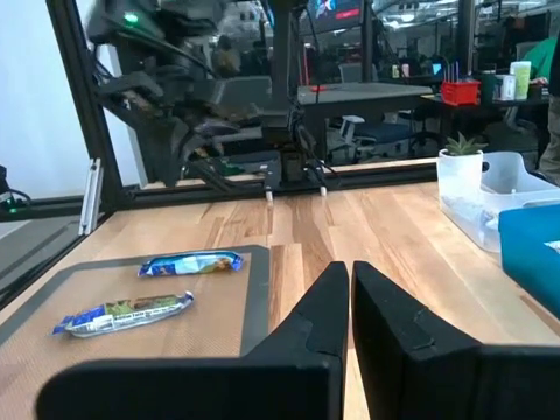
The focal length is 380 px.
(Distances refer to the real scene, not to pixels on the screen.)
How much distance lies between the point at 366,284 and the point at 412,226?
1.682ft

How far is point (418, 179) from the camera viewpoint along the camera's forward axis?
0.774 m

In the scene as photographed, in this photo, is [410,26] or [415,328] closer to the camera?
[415,328]

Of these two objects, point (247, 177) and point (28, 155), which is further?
point (28, 155)

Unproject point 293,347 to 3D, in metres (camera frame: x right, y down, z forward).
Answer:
(0.002, 0.022, 0.060)

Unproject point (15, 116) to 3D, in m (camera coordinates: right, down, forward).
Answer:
(-1.846, -0.659, 2.800)

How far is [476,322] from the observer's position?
337 millimetres

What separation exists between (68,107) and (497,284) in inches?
137.18

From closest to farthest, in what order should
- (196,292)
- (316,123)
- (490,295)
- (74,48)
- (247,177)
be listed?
(490,295) < (196,292) < (74,48) < (247,177) < (316,123)

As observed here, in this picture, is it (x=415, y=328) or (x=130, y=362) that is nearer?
(x=130, y=362)

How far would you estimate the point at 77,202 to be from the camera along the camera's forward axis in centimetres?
83.5

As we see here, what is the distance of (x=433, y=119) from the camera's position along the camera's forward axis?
2.864m

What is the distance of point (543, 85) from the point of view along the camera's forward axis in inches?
89.99

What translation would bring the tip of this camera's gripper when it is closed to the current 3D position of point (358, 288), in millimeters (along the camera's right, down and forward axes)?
(-1, -1, -22)

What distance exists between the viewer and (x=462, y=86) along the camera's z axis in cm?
228.9

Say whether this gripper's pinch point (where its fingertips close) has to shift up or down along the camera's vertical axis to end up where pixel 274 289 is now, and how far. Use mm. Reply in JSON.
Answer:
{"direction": "down", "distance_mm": 75}

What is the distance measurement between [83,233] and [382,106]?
86.9cm

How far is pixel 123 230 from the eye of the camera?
0.695m

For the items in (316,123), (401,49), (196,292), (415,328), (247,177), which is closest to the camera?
(415,328)

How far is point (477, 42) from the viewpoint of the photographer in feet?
10.607

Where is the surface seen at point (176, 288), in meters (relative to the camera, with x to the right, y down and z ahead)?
(-0.126, 0.097, 0.480)

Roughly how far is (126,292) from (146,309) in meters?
0.086

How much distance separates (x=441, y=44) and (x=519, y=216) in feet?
11.336

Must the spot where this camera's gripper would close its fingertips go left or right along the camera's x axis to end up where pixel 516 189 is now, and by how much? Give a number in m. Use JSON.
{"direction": "right", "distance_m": 0.373}

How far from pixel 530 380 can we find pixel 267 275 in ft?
1.496

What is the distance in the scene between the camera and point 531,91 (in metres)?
2.301

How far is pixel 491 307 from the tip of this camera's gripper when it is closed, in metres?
0.320
